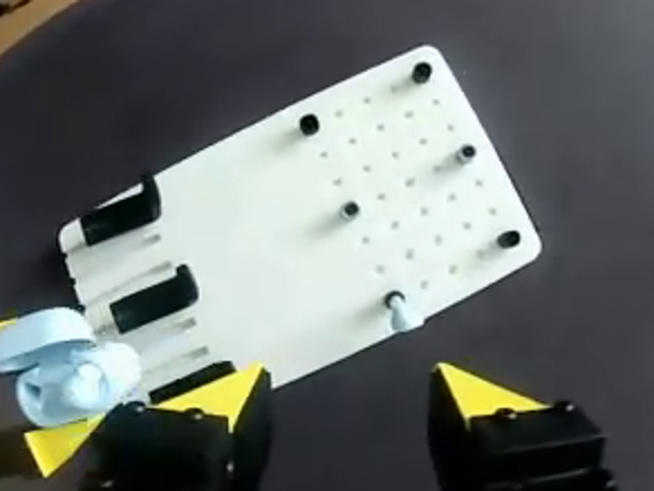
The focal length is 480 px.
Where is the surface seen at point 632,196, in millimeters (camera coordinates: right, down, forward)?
(215, -31, 283)

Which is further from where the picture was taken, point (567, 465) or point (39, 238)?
point (39, 238)

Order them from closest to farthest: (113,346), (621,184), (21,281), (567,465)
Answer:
(567,465), (113,346), (621,184), (21,281)

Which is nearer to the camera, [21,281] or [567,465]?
[567,465]

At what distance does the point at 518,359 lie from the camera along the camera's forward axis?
28.5 centimetres

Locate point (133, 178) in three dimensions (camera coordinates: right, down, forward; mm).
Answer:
(-138, -45, 315)

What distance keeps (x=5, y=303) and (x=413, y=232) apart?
32.1 centimetres

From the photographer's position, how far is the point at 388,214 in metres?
0.291

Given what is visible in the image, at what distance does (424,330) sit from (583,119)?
0.603 ft

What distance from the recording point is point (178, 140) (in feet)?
1.027

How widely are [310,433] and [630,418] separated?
0.227 metres

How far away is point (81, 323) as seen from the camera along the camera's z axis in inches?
5.83

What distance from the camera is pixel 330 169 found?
295 mm

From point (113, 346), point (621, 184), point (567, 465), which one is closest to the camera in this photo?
point (567, 465)

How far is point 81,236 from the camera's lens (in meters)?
0.306

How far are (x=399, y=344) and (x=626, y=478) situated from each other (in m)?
0.210

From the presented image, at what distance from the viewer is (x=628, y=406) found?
27.5 cm

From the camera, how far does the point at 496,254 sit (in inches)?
11.21

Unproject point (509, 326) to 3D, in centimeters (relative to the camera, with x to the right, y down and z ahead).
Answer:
(11.6, 5.4, 28.7)

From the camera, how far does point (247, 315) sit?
0.966ft

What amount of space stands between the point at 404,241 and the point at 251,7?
0.202 metres

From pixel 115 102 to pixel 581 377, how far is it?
387 millimetres

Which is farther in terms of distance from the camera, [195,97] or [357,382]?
[195,97]
